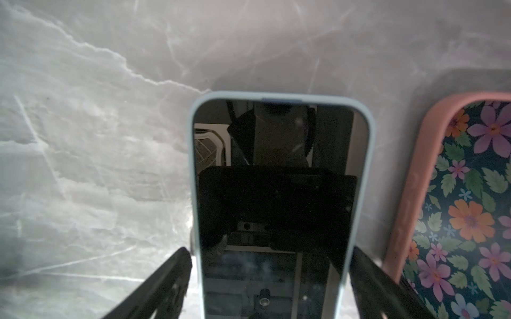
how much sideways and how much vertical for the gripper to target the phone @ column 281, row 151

In the plane perpendicular to the gripper's axis, the tool must move to align with the phone @ column 281, row 151 by 0.8 cm right and 5.3 cm up.

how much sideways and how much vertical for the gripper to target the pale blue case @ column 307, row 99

In the plane perpendicular to the gripper's axis, the tool must move to align with the pale blue case @ column 307, row 99 by 1.8 cm right and 7.4 cm up.

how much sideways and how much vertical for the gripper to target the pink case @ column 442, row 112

In the plane perpendicular to the gripper's axis, the tool must move to align with the pink case @ column 442, row 112 by 7.1 cm right and 7.0 cm up.

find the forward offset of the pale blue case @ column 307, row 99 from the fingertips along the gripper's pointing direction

The approach-axis offset between the TCP and the pale blue case @ column 307, row 99 is 1.2 cm.

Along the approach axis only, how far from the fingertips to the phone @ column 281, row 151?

Looking down the gripper's axis, the fingertips are behind the phone @ column 281, row 151 by 1.0 cm.

